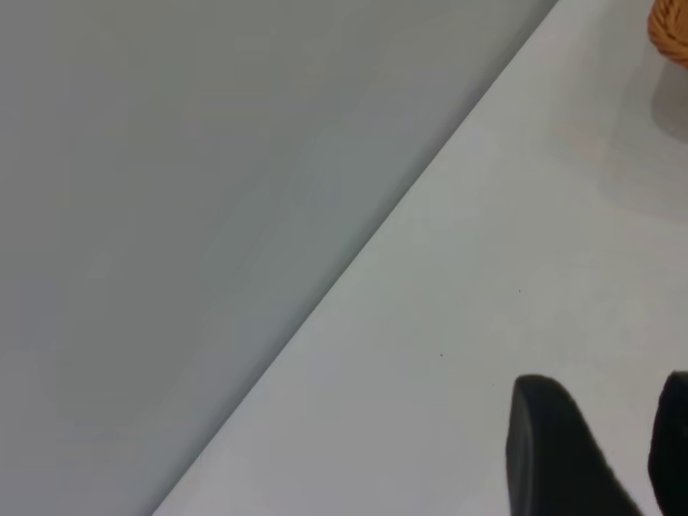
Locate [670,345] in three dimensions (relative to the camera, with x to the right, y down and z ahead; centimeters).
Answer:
(20.3, 5.4, 42.5)

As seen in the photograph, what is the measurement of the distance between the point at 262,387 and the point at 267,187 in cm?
17.0

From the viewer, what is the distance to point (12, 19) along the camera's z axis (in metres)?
0.36

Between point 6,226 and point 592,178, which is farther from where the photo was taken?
point 592,178

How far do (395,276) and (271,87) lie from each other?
17.7 cm

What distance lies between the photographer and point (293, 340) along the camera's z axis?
1.877 feet

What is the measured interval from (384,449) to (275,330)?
15.1cm

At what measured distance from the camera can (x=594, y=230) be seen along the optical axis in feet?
1.59

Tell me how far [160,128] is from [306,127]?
0.377 ft

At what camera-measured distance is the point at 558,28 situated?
0.58 metres

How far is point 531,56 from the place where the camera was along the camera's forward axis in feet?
1.91

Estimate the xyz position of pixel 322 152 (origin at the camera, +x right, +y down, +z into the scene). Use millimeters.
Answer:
(-16, -82, 531)

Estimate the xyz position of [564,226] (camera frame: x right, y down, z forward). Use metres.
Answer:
(0.160, -0.023, 0.496)

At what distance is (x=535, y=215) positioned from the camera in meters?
0.51

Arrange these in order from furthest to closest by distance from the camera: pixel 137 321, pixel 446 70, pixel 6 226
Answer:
pixel 446 70, pixel 137 321, pixel 6 226

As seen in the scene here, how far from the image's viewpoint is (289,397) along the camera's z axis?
0.55 m

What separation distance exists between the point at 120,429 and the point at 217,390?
8.2cm

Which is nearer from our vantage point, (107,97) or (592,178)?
(107,97)

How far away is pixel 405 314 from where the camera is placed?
0.53 m

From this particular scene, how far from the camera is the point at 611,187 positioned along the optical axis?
1.614ft

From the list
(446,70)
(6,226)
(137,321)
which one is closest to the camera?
(6,226)

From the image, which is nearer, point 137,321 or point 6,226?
point 6,226

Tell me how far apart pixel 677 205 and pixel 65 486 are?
1.594ft
